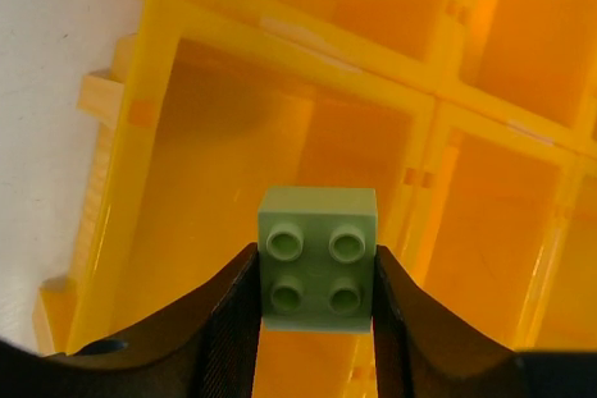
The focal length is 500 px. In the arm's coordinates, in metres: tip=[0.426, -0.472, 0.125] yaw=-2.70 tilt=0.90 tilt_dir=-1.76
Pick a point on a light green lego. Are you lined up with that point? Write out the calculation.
Light green lego: pixel (318, 232)
Going straight down, the gripper lands at: (317, 250)
Offset right in the image ≈ -0.011 m
Offset up in the image ≈ 0.011 m
Image right, in the arm's axes = (cos(yaw), sin(yaw)) = (cos(-2.70), sin(-2.70)) = (-0.904, -0.427)
Image up, in the arm's axes = (-sin(yaw), cos(yaw)) = (0.427, -0.904)
Move = offset right × image right + offset up × image up = -0.011 × (-0.904, -0.427) + 0.011 × (0.427, -0.904) = (0.015, -0.005) m
Target = tip + move = (0.426, -0.472) + (0.015, -0.005) = (0.441, -0.477) m
Distance to move = √(0.015² + (-0.005)²) = 0.016 m
Lined up (within 0.02 m)? 0.016 < 0.02, so yes
